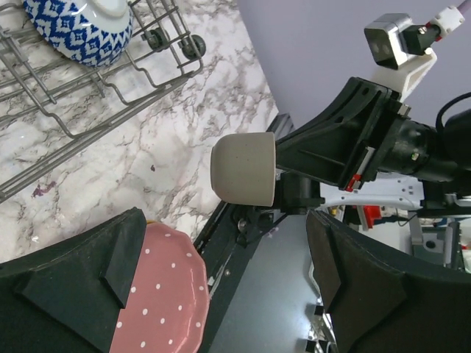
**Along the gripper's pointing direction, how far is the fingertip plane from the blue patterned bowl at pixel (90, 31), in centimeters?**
about 22.8 cm

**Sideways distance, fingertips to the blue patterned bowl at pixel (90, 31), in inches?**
left 5.7 in

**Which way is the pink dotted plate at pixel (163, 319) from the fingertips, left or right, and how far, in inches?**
left 3.3 in

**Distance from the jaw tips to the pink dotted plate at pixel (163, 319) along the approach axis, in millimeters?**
about 12 mm

